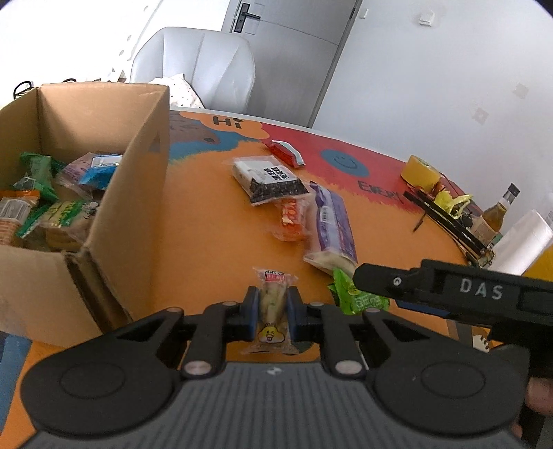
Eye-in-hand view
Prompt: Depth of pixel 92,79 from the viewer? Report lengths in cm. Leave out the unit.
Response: 119.1

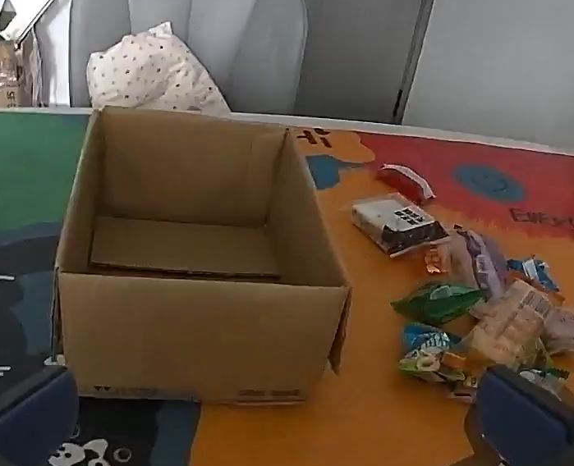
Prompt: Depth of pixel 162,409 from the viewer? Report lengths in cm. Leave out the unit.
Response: 34.8

